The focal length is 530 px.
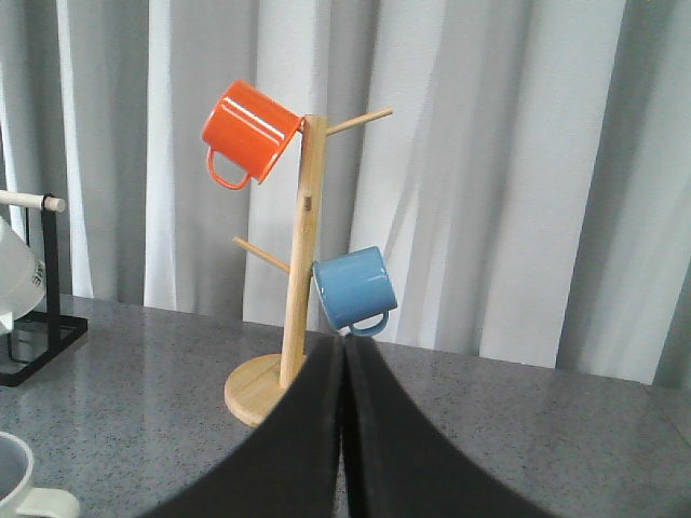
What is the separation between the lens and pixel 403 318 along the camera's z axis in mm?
683

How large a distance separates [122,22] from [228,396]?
475 millimetres

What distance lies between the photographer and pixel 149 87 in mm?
647

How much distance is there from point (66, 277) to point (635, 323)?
0.746 m

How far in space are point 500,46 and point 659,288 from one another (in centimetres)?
33.3

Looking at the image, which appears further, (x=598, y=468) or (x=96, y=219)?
(x=96, y=219)

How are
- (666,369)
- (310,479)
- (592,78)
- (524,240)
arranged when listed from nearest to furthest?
(310,479)
(592,78)
(524,240)
(666,369)

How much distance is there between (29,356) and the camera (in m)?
0.571

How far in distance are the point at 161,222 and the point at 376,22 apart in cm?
36.6

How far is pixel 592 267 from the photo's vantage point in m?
0.642

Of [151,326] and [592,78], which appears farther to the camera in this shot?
[151,326]

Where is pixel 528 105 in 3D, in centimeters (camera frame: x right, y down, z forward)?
(19.6, -15.7, 58.3)

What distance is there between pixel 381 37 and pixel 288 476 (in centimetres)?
59.9

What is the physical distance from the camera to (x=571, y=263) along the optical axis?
0.619 meters

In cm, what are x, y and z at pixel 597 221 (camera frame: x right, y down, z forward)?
(29.1, -3.1, 62.4)

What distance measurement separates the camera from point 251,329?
2.235 feet

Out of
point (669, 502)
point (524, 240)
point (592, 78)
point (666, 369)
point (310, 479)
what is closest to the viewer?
point (310, 479)

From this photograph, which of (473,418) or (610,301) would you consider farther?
(610,301)

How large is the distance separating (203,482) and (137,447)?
0.460 metres

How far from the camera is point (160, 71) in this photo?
64.0 centimetres

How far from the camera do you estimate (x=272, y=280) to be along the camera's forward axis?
712 millimetres

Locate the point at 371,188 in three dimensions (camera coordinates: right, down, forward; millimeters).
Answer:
(27, -73, 641)

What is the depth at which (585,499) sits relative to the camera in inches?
18.18
